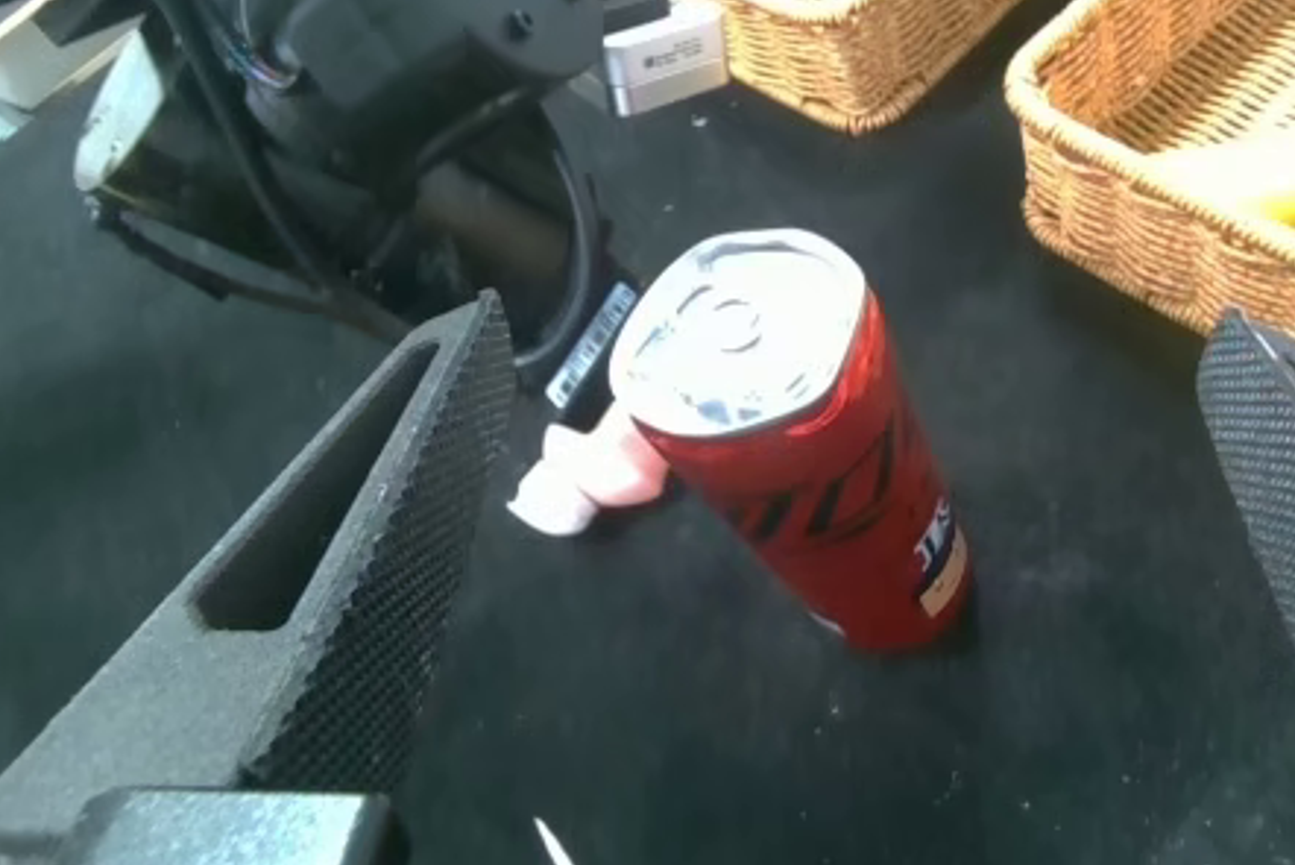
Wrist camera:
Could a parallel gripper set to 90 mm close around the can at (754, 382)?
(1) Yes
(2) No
1
